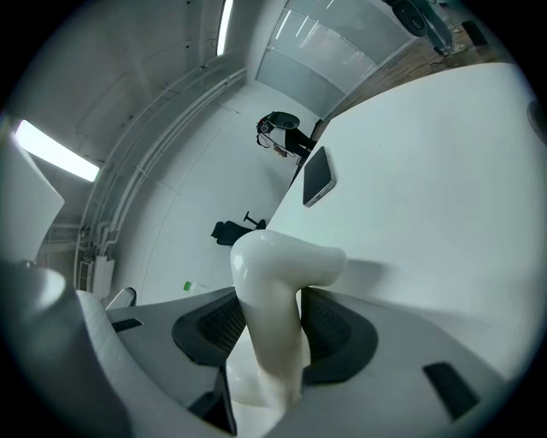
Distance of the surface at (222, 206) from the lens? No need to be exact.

2.4 m

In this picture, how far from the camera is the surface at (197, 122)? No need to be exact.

2.4 m

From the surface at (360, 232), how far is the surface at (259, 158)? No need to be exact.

3.1 m

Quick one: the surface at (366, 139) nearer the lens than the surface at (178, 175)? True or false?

true

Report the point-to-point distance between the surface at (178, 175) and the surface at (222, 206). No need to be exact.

1.1 m

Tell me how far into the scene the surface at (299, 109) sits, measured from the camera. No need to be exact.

3.4 m

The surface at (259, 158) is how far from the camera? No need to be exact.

2.8 m

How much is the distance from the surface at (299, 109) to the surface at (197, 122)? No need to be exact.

3.1 m

